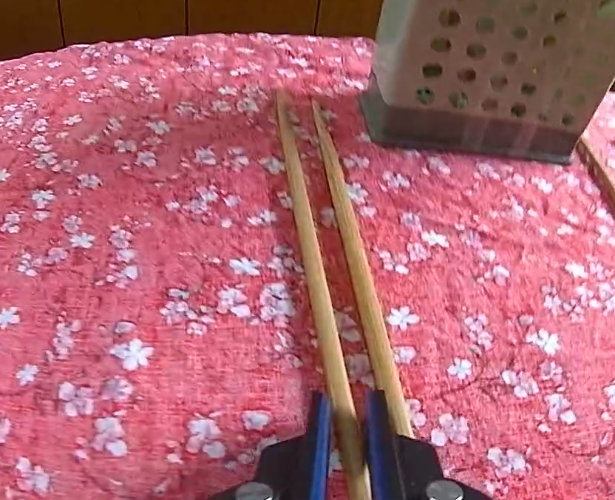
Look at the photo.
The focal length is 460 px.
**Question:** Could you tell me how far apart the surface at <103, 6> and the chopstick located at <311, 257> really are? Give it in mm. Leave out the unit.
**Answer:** 1278

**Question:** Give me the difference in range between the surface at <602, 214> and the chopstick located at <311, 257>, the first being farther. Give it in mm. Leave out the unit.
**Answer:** 50

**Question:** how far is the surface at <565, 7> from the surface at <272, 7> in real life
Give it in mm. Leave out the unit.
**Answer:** 1183

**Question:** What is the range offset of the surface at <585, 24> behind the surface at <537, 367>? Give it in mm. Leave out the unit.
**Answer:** 26

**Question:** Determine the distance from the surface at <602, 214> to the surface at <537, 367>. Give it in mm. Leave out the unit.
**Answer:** 123

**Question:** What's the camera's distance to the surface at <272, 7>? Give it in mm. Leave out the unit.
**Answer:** 1170

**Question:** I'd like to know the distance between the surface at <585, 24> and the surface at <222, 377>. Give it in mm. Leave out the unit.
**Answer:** 220

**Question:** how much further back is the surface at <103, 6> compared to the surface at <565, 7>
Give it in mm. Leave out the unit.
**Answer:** 896

